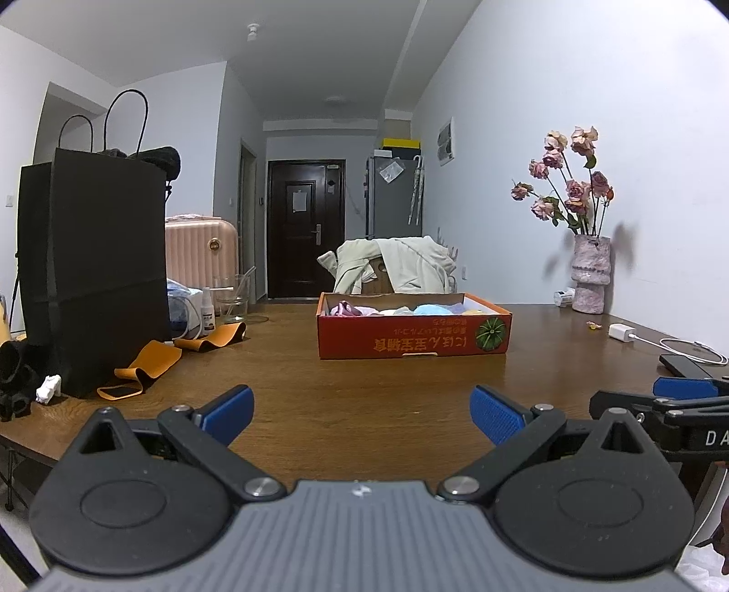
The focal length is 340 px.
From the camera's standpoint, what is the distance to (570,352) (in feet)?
1.82

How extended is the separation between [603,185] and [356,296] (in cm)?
75.2

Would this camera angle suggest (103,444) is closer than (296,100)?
Yes

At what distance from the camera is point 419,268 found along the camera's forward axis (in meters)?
1.49

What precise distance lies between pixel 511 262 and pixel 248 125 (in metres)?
3.56

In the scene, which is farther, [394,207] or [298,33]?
[394,207]

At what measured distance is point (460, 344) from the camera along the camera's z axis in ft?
1.80

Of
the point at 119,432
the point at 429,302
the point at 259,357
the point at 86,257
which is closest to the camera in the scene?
the point at 119,432

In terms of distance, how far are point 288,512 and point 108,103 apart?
13.399 ft

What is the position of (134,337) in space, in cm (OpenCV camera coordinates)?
(-36.4, 5.1, 45.1)

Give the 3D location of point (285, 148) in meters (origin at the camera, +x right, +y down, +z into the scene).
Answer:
(-1.194, -2.393, 4.719)

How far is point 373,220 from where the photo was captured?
3365 millimetres

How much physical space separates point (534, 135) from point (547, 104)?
180 mm

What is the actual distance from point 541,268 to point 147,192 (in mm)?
1413

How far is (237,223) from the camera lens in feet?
11.88

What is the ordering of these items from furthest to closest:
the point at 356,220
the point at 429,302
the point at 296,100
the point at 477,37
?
the point at 356,220 → the point at 296,100 → the point at 477,37 → the point at 429,302

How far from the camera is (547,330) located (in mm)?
711

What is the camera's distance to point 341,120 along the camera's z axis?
446.2 cm

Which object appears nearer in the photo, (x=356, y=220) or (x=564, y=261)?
(x=564, y=261)

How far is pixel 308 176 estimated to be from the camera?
15.924 ft

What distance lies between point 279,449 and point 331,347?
252 millimetres

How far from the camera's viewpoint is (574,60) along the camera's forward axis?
0.84 m

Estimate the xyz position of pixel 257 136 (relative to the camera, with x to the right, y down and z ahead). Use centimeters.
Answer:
(-145.6, -230.1, 409.7)
